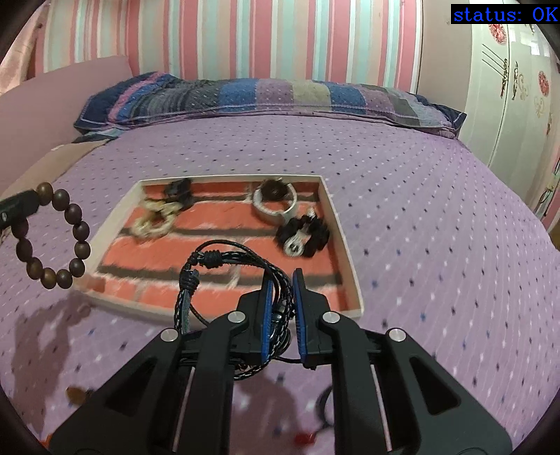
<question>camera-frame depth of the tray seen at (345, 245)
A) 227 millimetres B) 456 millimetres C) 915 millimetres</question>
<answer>A) 227 millimetres</answer>
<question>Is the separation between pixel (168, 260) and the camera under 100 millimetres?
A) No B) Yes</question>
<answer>A) No</answer>
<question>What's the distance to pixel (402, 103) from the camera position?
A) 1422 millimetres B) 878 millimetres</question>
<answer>B) 878 millimetres</answer>
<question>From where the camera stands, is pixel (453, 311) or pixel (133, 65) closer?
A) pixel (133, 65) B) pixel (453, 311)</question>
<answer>B) pixel (453, 311)</answer>
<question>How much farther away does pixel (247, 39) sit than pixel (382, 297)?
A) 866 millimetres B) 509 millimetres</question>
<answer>A) 866 millimetres</answer>
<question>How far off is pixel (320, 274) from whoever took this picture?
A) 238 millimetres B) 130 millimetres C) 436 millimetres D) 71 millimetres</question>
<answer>A) 238 millimetres</answer>
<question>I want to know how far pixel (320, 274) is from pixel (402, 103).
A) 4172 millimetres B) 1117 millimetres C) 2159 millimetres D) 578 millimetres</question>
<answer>B) 1117 millimetres</answer>
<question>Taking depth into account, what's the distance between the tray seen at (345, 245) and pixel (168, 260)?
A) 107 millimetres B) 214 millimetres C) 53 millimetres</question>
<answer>B) 214 millimetres</answer>
